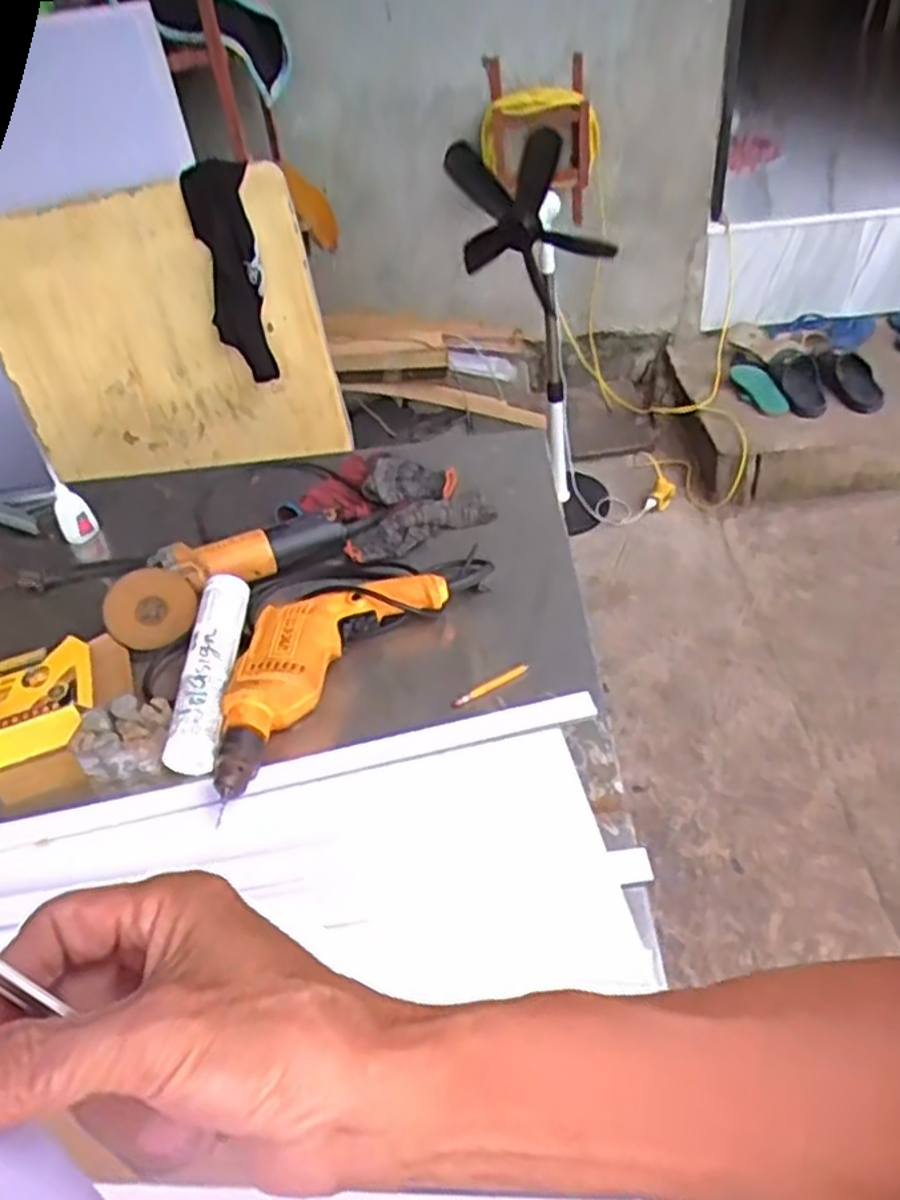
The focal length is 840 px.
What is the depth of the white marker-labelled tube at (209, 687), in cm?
85.3
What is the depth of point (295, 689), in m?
0.83
